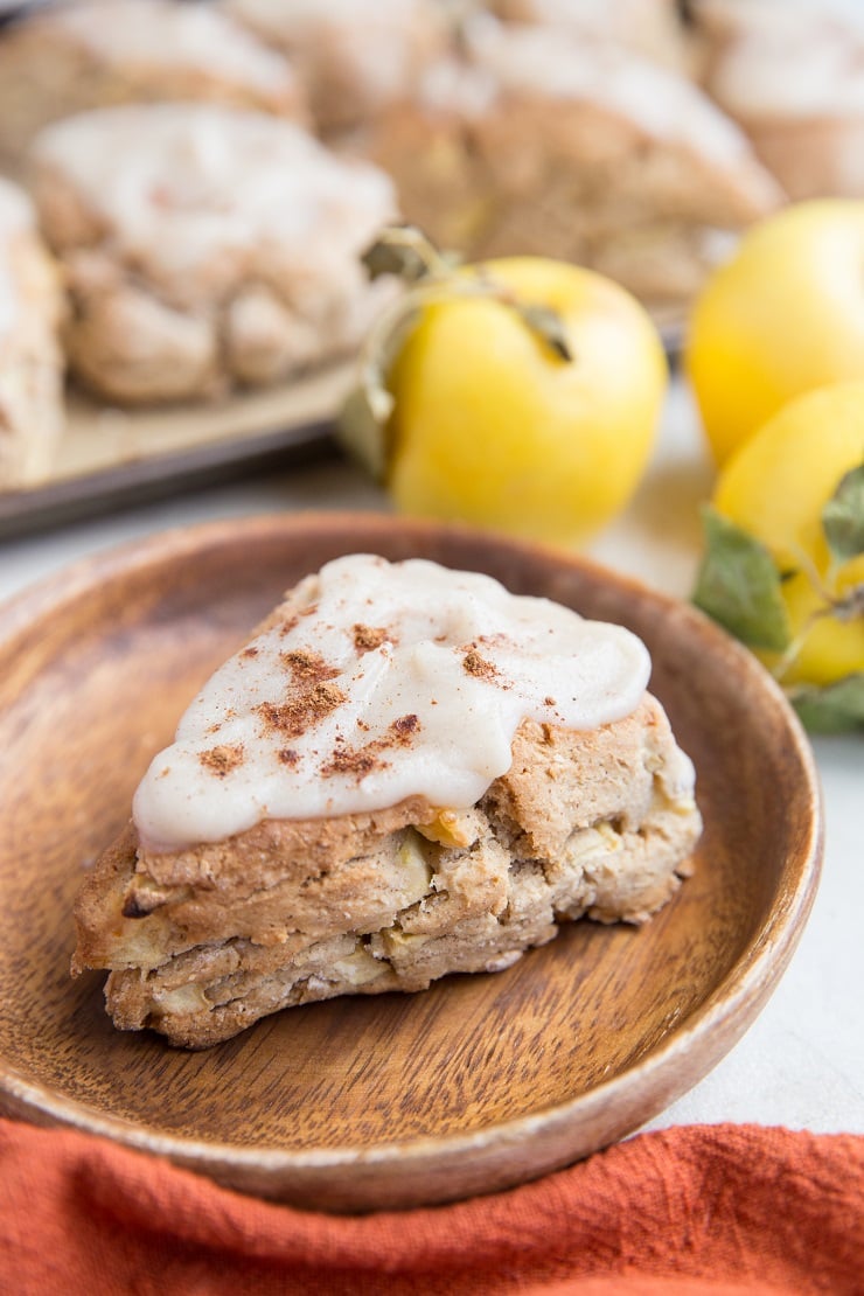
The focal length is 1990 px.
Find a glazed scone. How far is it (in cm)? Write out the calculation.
Pixel: (389, 803)
Edges: (78, 939), (648, 695)
Size in the image = √((648 - 78)² + (939 - 695)²) = 620 px
True size ≈ 10.0 cm
Depth = focal length × true size / size in the image = 1990 × 10.0 / 620 = 32.1 cm
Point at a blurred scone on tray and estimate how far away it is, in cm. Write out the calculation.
Pixel: (571, 160)
Edges: (389, 113), (770, 210)
Size in the image = √((770 - 389)² + (210 - 113)²) = 393 px
True size ≈ 10.5 cm
Depth = focal length × true size / size in the image = 1990 × 10.5 / 393 = 53.2 cm
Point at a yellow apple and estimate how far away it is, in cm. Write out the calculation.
Pixel: (524, 403)
Edges: (398, 504), (641, 309)
Size in the image = √((641 - 398)² + (504 - 309)²) = 312 px
True size ≈ 6.7 cm
Depth = focal length × true size / size in the image = 1990 × 6.7 / 312 = 42.7 cm
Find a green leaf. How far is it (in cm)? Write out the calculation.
Pixel: (741, 585)
Edges: (703, 508), (775, 650)
Size in the image = √((775 - 703)² + (650 - 508)²) = 159 px
True size ≈ 3.1 cm
Depth = focal length × true size / size in the image = 1990 × 3.1 / 159 = 38.8 cm
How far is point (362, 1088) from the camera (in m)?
0.314
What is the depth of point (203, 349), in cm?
48.3
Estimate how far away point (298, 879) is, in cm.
31.2
